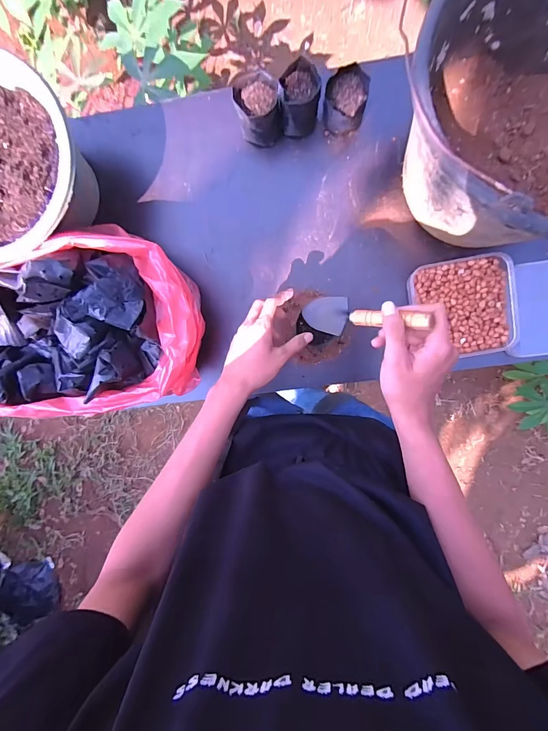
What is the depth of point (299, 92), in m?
0.498
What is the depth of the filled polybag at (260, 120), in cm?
52.6
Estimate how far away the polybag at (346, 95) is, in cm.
53.4
